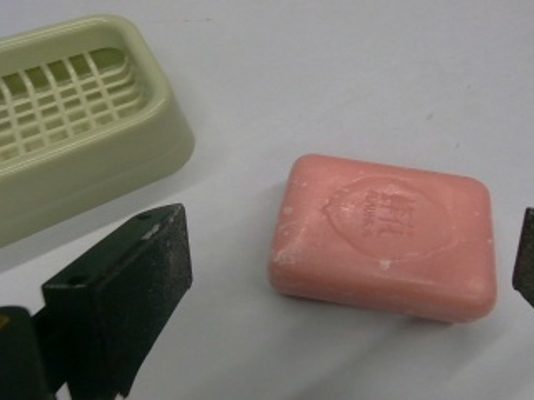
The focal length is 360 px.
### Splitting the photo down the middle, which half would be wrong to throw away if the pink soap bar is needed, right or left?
Right.

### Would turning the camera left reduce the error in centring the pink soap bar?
No.

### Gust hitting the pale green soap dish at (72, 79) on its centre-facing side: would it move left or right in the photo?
Left.

